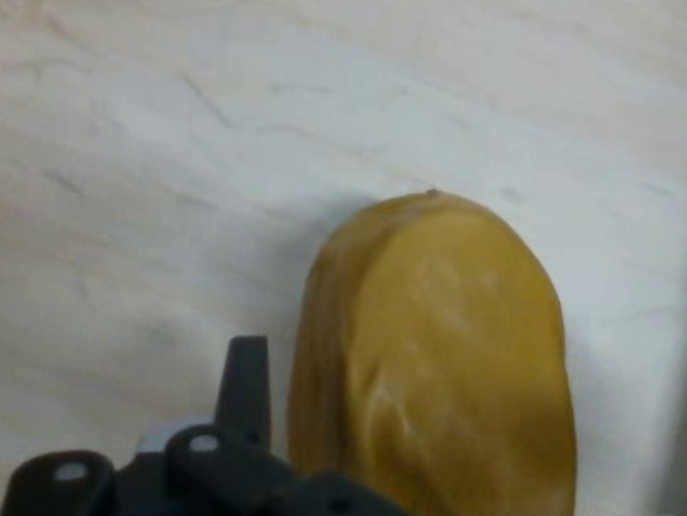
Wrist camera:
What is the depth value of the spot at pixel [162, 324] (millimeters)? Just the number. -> 229
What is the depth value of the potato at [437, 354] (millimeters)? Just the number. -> 185
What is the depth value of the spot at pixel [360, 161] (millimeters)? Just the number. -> 243
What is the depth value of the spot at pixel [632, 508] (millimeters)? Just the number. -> 238
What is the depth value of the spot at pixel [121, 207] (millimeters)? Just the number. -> 233
